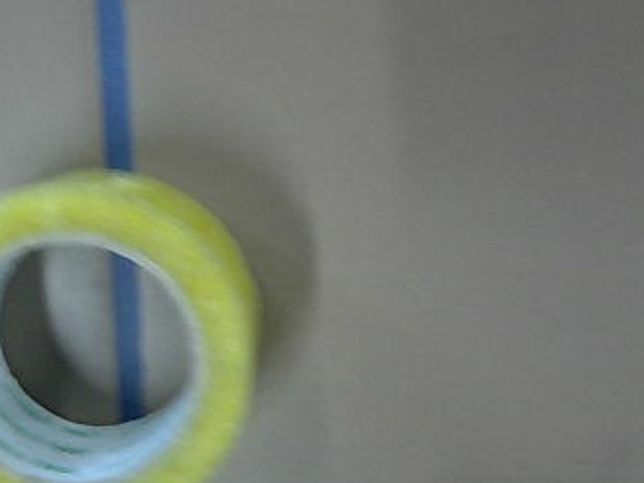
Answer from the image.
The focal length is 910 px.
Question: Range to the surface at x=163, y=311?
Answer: 32.2 centimetres

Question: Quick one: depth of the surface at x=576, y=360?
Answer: 32.7 centimetres

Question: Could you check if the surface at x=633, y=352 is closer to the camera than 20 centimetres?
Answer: no

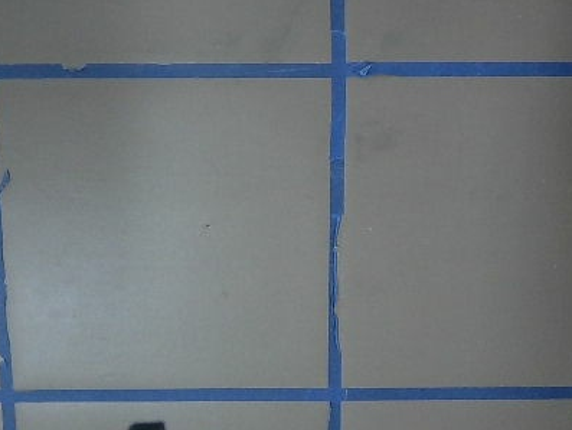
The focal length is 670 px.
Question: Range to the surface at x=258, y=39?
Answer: 45.8 centimetres

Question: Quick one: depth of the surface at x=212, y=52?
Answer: 46.1 centimetres

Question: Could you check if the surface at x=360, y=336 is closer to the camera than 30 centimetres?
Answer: no

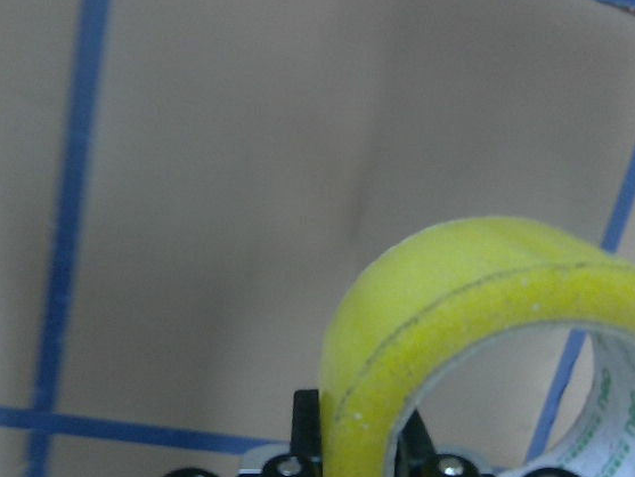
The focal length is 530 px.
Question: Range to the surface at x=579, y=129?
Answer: 24.0 centimetres

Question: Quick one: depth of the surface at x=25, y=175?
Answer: 19.8 centimetres

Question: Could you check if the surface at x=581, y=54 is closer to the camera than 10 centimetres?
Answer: no

